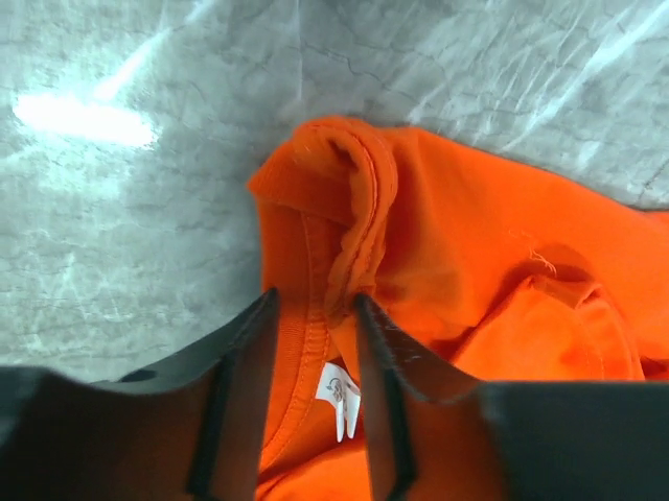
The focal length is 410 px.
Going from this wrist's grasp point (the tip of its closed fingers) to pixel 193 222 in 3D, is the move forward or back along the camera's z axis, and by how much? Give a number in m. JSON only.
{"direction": "back", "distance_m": 0.021}

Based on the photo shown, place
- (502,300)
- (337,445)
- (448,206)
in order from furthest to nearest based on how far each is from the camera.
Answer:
(337,445), (502,300), (448,206)

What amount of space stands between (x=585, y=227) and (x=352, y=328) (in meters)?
0.097

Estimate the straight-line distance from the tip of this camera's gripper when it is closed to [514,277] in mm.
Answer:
79

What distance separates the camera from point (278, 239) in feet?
0.435

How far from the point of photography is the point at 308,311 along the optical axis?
14.7 cm

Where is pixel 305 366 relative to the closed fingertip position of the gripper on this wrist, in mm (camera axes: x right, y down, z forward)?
(-5, 28, 13)

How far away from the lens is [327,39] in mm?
106

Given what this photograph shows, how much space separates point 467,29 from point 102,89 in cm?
9.8

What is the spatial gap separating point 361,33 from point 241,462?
11.1cm

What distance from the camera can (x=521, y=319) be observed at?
16.8 centimetres

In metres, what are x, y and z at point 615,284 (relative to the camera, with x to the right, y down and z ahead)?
(0.119, 0.013, 0.171)

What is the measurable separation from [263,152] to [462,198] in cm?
6.7

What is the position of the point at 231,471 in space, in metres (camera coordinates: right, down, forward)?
(-0.021, 0.046, 0.085)

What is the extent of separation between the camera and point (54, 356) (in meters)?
0.146

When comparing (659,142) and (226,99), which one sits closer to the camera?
(226,99)

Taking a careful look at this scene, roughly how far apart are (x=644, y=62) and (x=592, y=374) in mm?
131

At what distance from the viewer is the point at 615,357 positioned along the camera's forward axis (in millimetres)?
174

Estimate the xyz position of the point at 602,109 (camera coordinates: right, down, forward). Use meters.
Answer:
(0.091, -0.049, 0.137)

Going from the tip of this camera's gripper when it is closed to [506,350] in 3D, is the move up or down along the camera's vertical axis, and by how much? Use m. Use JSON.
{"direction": "down", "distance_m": 0.024}

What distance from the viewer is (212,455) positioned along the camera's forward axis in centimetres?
7.1

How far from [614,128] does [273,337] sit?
0.139 meters

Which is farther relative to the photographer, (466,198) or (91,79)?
(466,198)

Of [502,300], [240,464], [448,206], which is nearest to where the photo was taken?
[240,464]

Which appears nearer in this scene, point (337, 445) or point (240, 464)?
point (240, 464)

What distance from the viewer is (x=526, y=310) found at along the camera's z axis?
0.545ft

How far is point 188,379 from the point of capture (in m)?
0.071
